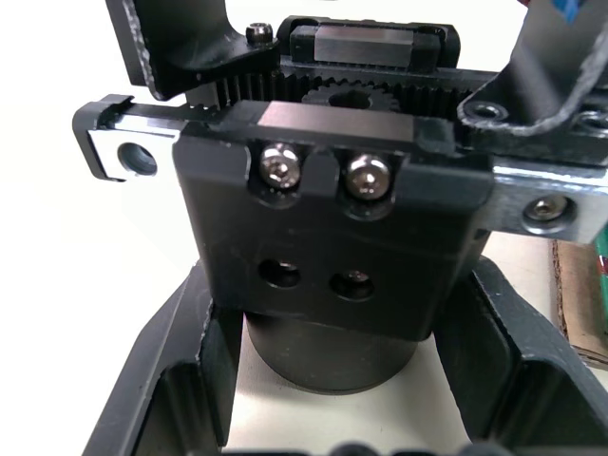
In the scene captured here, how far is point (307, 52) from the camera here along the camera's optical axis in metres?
0.07

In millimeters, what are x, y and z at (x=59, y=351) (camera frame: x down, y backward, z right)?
(31, -92, -61)

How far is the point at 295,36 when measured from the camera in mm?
69

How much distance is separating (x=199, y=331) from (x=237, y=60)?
47mm

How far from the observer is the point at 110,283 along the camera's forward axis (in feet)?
0.35

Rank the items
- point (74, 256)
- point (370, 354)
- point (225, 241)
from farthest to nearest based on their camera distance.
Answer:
point (74, 256) → point (370, 354) → point (225, 241)

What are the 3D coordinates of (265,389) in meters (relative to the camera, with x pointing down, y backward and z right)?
(0.039, -0.088, -0.009)

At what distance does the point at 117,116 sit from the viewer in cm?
6.1

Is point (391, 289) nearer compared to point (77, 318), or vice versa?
point (391, 289)

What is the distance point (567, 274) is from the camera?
110 millimetres

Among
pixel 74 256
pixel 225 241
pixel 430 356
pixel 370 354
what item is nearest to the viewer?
pixel 225 241

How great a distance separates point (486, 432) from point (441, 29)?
0.07 meters

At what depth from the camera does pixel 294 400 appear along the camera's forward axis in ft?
0.28

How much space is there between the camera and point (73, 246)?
118 millimetres

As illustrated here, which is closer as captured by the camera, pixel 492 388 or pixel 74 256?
pixel 492 388

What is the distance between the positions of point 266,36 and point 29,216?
0.11 m

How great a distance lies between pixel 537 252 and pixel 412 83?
84mm

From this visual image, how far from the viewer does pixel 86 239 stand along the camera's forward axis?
12.0cm

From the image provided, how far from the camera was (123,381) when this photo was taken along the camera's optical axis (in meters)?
0.06

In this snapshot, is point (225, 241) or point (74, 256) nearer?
point (225, 241)

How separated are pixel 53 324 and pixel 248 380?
0.177 ft

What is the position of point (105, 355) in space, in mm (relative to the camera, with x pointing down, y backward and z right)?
(32, -91, -48)
